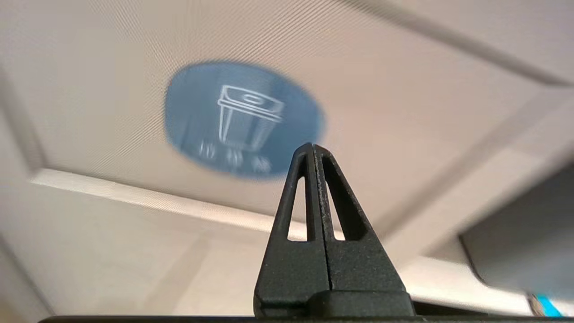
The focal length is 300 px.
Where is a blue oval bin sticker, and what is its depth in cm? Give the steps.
Location: (242, 115)
Edges: (165, 101), (318, 138)
Apparent size = √((318 − 165)² + (138 − 101)²) = 157 px
True size ≈ 9.5 cm
Depth = focal length × true size ÷ apparent size = 300 × 9.5 ÷ 157 = 18.2 cm
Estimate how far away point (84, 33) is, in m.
0.137
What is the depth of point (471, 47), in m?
0.142
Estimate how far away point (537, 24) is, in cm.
13.2
